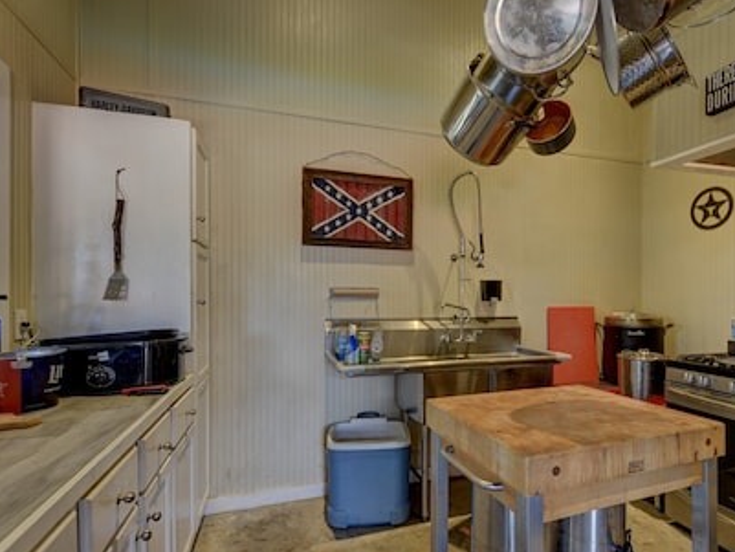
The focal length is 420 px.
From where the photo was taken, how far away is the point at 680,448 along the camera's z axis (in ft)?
3.62

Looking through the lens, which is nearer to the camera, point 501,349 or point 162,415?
point 162,415

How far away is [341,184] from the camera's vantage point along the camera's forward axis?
9.40ft

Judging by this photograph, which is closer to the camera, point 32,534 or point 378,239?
point 32,534

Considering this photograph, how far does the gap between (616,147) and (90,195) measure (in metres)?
3.78

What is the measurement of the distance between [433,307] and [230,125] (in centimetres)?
176

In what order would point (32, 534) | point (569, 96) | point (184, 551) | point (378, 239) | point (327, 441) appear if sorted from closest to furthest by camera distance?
point (32, 534), point (184, 551), point (327, 441), point (378, 239), point (569, 96)

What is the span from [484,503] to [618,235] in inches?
116

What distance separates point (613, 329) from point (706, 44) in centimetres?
200

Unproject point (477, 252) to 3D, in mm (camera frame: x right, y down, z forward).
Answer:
(839, -165, 3117)

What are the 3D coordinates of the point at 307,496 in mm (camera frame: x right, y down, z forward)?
(-375, 1434, 2686)

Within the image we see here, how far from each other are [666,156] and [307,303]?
220cm

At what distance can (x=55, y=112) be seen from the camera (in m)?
1.95

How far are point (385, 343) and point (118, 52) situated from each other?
2317 millimetres

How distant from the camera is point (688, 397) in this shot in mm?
2109

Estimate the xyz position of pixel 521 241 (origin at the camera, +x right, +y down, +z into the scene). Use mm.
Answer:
(1229, -261, 3267)

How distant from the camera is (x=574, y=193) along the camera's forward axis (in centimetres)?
342

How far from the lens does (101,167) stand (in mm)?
1962

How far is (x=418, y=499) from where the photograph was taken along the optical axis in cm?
253

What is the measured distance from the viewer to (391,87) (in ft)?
9.89

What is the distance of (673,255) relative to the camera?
3.26m

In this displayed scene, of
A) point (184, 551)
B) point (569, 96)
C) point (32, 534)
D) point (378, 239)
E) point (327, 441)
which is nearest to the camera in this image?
point (32, 534)

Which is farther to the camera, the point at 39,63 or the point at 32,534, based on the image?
the point at 39,63
